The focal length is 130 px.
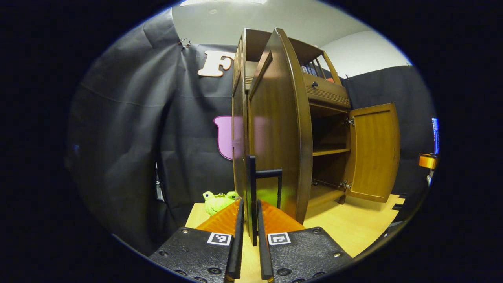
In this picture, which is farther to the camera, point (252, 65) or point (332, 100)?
point (332, 100)

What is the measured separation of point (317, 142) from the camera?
755mm

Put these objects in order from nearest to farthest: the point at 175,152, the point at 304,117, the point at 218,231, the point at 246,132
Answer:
the point at 218,231 → the point at 304,117 → the point at 246,132 → the point at 175,152

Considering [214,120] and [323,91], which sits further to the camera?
[214,120]

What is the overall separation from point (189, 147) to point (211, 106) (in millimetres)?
291

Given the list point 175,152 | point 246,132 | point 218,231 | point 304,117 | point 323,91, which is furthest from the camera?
point 175,152

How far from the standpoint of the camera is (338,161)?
0.582 meters

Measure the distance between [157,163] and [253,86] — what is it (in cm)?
56.5

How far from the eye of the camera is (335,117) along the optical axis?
57.9 cm

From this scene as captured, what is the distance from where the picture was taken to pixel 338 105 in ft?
1.479

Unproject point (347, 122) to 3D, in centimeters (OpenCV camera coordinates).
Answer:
(49.7, -12.0, 49.9)

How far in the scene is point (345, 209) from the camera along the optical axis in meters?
0.441

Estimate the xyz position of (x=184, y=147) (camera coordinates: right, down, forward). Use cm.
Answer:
(-36.5, 2.6, 62.6)

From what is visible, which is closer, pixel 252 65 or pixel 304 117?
pixel 304 117

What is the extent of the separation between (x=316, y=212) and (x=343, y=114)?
60.5cm

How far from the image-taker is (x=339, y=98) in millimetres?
455

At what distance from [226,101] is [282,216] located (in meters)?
0.721

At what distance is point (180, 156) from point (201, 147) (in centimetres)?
13.5

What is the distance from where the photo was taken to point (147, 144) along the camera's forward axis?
360 mm

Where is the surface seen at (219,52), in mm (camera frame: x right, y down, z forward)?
(-236, -755, 676)

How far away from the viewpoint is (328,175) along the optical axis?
0.657 metres

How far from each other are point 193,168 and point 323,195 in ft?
2.435

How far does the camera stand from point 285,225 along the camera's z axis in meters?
0.078
